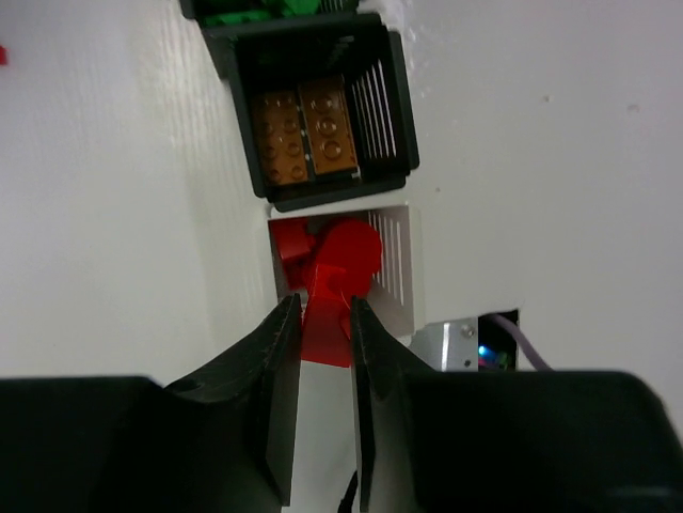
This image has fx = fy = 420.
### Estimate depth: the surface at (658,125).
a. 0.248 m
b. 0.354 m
b.

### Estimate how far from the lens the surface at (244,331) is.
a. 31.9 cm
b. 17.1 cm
a.

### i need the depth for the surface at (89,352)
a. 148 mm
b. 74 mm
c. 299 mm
c.

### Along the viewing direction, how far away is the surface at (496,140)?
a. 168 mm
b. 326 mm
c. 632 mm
b.

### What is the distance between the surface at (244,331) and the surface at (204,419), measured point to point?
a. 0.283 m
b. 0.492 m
a.

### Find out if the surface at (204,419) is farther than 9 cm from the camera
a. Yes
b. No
b.

